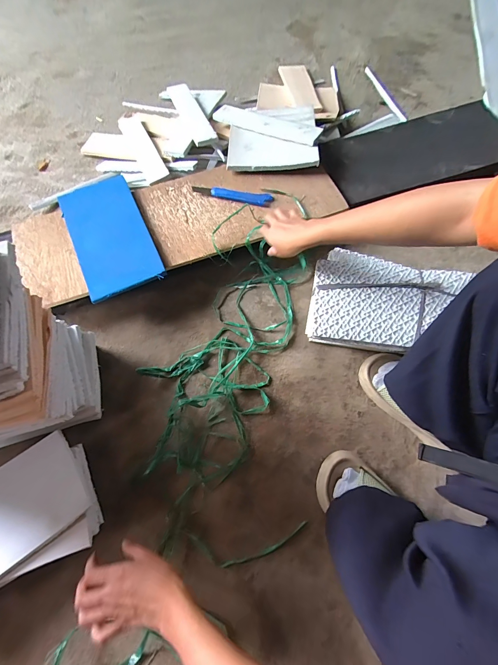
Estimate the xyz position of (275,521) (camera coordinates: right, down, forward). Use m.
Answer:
(0.044, 0.314, 0.498)

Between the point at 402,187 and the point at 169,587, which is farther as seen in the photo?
the point at 402,187

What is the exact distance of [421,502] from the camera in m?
0.515

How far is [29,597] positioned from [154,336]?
46.1 centimetres

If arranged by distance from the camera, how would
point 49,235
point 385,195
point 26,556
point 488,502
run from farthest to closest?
point 385,195 → point 49,235 → point 26,556 → point 488,502

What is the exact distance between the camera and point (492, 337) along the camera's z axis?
274 millimetres

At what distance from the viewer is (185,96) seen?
813 millimetres

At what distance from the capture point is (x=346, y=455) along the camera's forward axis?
0.502 m

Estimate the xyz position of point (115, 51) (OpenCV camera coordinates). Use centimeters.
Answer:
(-42.8, -89.6, 95.7)

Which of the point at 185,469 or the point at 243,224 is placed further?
the point at 243,224

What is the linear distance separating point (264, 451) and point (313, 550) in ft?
0.555

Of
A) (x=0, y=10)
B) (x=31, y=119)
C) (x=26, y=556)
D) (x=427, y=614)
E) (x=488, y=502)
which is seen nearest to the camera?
(x=427, y=614)

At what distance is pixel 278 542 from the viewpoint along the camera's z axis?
19.17 inches

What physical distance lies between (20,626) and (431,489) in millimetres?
690

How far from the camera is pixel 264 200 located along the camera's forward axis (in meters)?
0.664

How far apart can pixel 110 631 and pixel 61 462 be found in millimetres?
229

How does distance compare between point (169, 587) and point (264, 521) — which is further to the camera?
point (264, 521)

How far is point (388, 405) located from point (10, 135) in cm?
120.0

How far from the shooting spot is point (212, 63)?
0.945 meters

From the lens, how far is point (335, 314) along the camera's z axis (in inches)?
20.36

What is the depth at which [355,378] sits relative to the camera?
587 mm

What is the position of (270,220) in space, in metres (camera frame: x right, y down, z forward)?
(0.039, -0.204, 0.546)

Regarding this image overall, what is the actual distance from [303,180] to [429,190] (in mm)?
410
